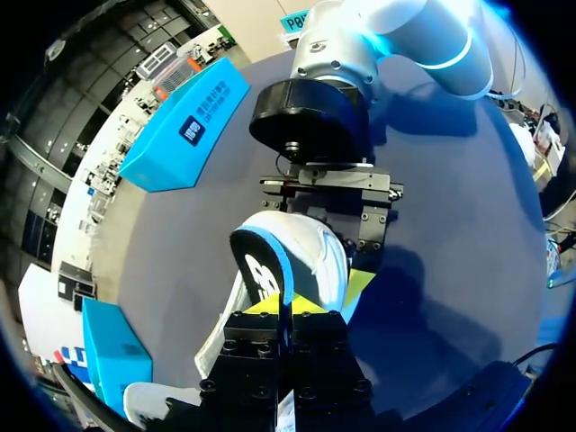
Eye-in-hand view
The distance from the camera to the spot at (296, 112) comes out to 8.8 centimeters.
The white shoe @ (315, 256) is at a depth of 10.4 centimeters.
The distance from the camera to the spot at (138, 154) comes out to 44.6 centimeters.
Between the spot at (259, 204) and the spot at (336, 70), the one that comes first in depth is the spot at (336, 70).
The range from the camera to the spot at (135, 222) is 48.9 centimeters.
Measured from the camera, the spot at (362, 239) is 13.1 centimeters away.
